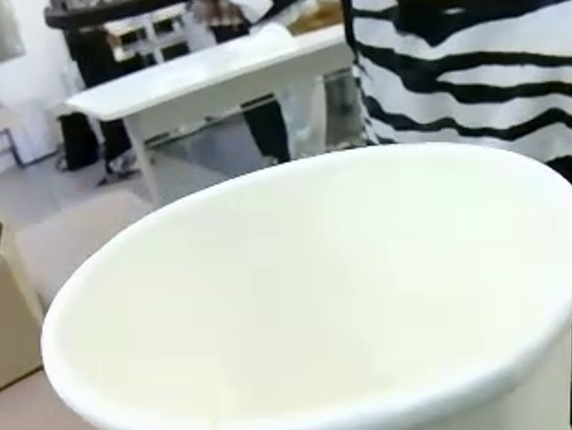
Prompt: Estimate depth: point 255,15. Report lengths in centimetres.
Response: 296.0

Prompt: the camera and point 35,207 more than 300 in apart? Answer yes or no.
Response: no

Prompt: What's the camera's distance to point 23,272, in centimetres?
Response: 49.5

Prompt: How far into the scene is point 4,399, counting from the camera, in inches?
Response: 17.7

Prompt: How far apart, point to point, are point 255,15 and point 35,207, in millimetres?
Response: 2077

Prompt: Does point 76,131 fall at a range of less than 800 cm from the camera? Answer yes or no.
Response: yes

